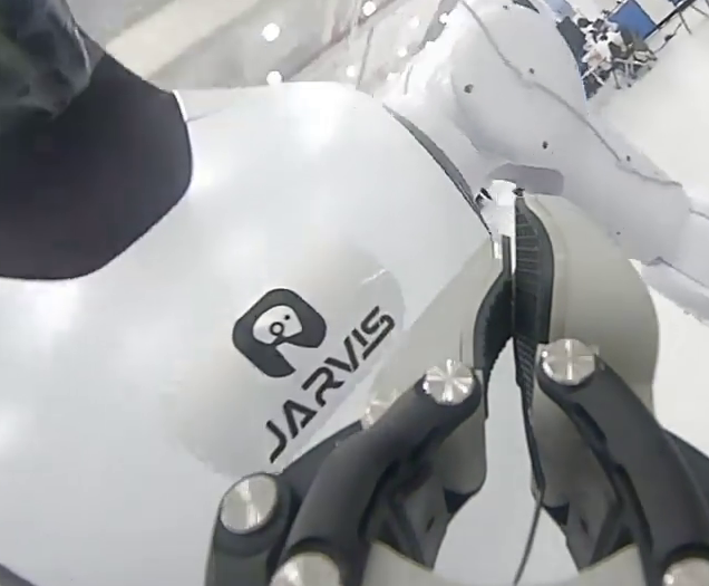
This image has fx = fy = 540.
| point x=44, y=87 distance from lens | 27.8 cm. |
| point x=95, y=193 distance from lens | 28.5 cm. |
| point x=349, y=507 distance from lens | 7.5 cm. |
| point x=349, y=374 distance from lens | 24.2 cm. |
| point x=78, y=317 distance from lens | 26.3 cm. |
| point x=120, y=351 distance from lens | 25.3 cm. |
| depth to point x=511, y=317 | 11.4 cm. |
